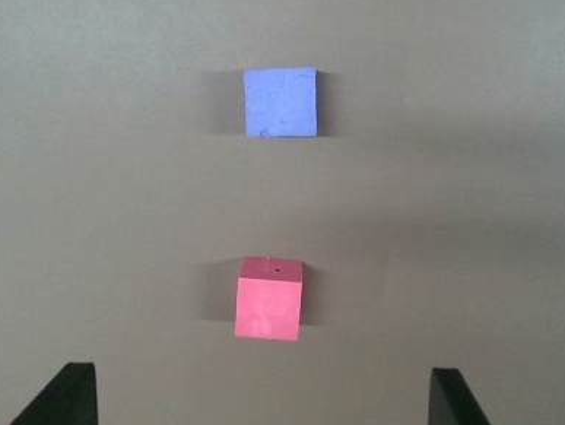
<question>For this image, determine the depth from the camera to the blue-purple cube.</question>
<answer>48.7 centimeters</answer>
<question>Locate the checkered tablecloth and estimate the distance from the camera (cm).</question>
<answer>I don't see any checkered tablecloth in this image.</answer>
